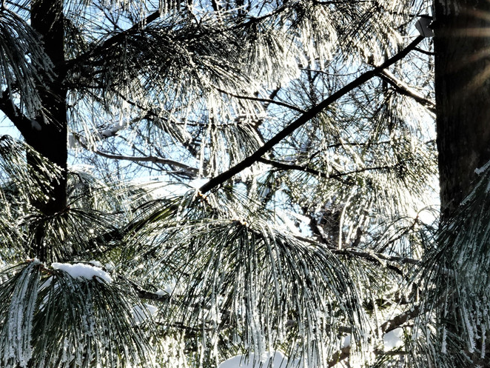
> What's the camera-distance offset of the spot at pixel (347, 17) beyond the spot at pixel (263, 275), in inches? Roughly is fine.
21
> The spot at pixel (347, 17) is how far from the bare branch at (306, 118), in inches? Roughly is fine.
16
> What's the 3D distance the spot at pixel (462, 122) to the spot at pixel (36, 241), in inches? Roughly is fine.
24
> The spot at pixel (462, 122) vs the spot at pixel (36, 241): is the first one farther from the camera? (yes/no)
no
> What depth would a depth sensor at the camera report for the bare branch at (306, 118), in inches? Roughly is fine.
46
